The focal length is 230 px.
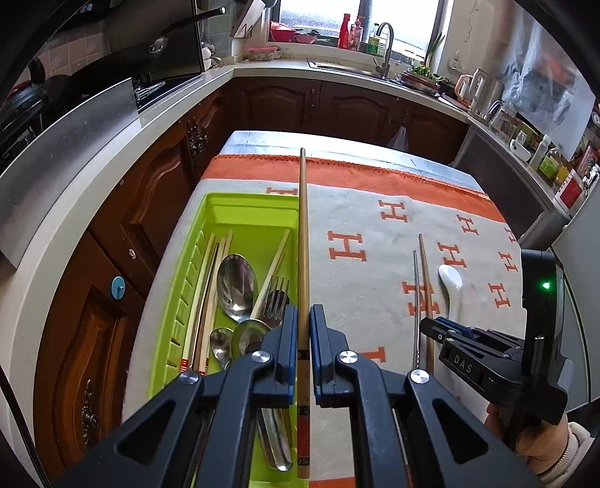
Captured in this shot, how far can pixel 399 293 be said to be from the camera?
248 mm

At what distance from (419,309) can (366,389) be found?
21.3 centimetres

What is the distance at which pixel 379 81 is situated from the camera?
0.715 m

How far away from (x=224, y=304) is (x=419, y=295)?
0.220 metres

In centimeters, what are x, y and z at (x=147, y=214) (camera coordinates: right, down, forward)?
(-28.8, -7.6, 36.5)

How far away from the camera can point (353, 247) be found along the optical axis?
283mm

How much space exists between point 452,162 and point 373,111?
20.48 inches

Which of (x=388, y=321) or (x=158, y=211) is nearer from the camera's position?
(x=388, y=321)

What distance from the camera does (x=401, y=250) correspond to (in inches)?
11.39

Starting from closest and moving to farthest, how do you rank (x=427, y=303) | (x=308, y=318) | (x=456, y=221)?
(x=308, y=318)
(x=427, y=303)
(x=456, y=221)

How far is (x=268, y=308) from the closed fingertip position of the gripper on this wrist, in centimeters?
8.4

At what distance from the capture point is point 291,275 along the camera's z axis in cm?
24.6

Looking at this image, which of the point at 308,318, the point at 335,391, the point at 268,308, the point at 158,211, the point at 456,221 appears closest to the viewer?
the point at 335,391

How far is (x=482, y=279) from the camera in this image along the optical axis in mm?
275

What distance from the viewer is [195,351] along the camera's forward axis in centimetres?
18.2

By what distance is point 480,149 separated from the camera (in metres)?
0.704

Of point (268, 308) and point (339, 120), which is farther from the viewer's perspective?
point (339, 120)

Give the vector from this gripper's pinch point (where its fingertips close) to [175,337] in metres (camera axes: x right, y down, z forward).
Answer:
(-0.106, 0.037, 0.040)

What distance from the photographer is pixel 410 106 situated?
0.763 m

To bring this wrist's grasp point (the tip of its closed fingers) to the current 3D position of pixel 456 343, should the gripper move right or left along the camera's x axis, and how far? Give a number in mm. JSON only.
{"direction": "right", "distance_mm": 117}

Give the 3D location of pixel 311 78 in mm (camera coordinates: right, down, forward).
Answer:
(51, -680, 702)

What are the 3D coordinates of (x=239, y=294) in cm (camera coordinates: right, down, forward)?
(-5.5, 3.7, 20.7)

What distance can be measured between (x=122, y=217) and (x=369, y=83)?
0.938 metres

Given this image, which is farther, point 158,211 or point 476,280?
point 158,211

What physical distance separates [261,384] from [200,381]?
2.1cm

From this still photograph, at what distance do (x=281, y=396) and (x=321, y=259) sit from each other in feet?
0.681

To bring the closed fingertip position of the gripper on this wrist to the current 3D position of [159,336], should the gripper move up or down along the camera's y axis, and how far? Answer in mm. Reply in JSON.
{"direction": "down", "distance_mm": 29}
